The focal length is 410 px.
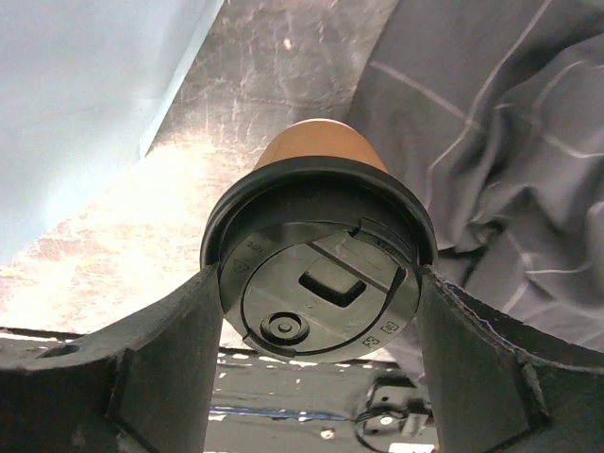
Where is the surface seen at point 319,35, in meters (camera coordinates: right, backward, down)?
(0.010, -0.231, -0.108)

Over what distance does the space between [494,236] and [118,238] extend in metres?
0.254

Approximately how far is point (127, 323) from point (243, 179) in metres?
0.060

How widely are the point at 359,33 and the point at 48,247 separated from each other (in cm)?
24.6

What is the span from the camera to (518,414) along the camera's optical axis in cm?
6.9

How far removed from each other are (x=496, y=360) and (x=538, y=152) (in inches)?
6.48

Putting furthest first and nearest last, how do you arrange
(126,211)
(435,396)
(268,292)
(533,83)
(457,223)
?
(126,211) → (457,223) → (533,83) → (268,292) → (435,396)

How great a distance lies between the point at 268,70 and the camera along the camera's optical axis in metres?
0.239

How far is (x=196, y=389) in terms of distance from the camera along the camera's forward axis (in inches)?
4.48

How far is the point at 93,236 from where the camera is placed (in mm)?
283

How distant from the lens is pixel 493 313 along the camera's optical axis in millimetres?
95

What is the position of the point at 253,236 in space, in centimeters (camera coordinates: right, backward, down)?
(-1.5, -12.7, 0.3)

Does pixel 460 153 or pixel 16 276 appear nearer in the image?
pixel 460 153

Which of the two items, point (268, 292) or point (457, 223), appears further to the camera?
point (457, 223)

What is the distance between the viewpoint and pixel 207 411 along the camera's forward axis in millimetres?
125

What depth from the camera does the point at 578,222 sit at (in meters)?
0.215

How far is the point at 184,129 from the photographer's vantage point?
0.831 ft
